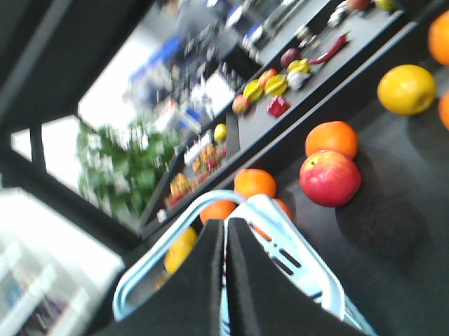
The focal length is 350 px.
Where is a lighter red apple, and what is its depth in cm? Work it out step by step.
Pixel: (330, 175)
Edge pixels: (308, 157), (351, 199)
Size in pixels = √((351 - 308)² + (199 - 157)²) = 60 px
Physical size ≈ 9.7 cm
Depth = focal length × physical size / size in pixels = 350 × 9.7 / 60 = 56.6 cm
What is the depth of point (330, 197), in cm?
56.3
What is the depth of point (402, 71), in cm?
57.6
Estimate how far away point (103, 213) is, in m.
1.11
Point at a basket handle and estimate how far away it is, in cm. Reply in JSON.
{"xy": [137, 271], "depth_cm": 34.4}
